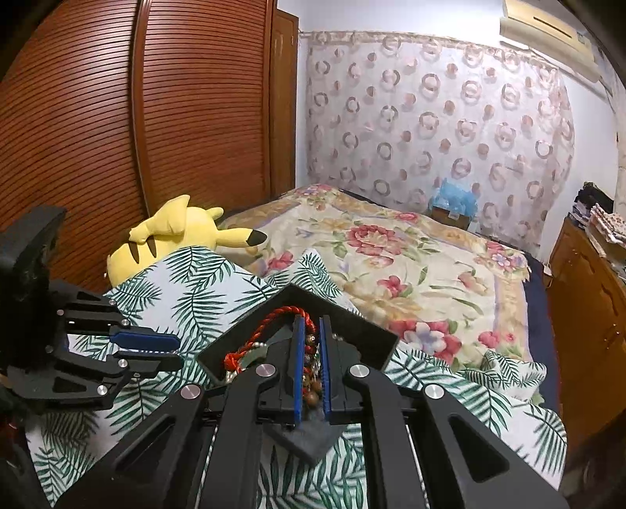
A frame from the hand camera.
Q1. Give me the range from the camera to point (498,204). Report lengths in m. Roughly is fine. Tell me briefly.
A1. About 1.39 metres.

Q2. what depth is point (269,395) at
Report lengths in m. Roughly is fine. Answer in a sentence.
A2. Point (269,395) sits about 0.07 metres away.

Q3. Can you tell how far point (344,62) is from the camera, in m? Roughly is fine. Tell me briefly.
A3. About 1.50 metres.

